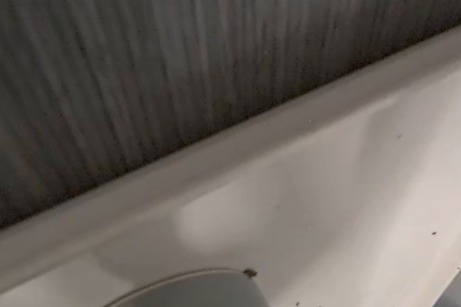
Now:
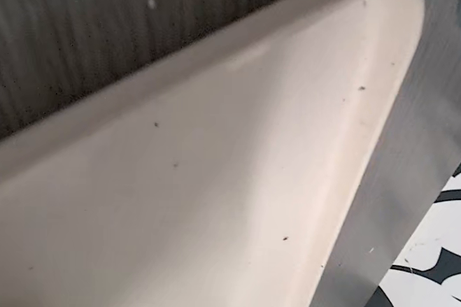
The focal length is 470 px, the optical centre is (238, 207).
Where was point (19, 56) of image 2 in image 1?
[348, 21]
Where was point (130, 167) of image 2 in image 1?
[382, 130]
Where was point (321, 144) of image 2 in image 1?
out of view
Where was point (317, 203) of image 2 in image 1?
out of view
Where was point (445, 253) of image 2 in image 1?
out of view
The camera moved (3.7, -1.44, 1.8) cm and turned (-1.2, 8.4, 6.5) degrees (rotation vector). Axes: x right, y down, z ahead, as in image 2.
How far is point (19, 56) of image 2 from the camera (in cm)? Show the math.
In image 1: (348, 21)
Lens distortion: small, but non-square pixels can throw off triangulation
Depth by eye ≈ 7.1 cm
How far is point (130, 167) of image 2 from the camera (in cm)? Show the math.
In image 1: (382, 130)
Lens distortion: small
With the camera's turn undone = (382, 130) rotated by (1.2, -8.4, -6.5) degrees = (300, 111)
Disparity in x = 300 − 130 = 170 px
Pixels from centre = 300 − 238 = 62 px
Depth = (focal length × move right − pixels from centre × move ahead) ÷ disparity = (470 × 3.7 − 62 × 1.8) ÷ 170 = (1739 − 111.6) ÷ 170 = 1627.4 ÷ 170 = 9.6 cm
